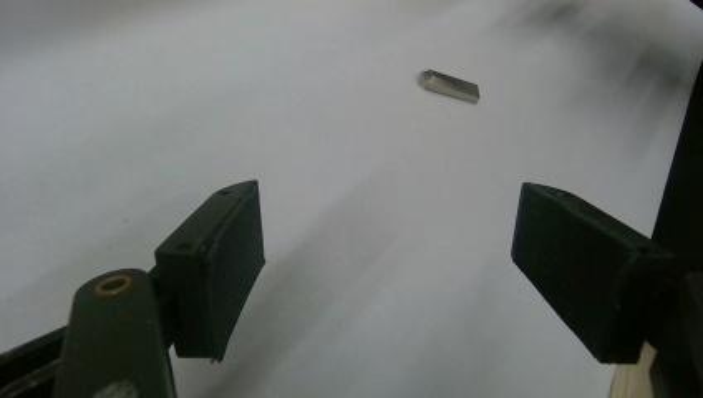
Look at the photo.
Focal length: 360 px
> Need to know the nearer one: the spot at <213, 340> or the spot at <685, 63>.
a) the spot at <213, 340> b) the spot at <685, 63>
a) the spot at <213, 340>
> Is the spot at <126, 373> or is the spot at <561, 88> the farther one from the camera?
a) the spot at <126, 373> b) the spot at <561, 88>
b) the spot at <561, 88>
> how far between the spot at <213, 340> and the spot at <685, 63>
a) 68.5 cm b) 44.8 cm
b) 44.8 cm
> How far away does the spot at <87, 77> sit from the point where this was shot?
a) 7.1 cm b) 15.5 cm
b) 15.5 cm
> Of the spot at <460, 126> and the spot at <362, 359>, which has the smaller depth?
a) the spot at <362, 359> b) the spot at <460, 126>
a) the spot at <362, 359>
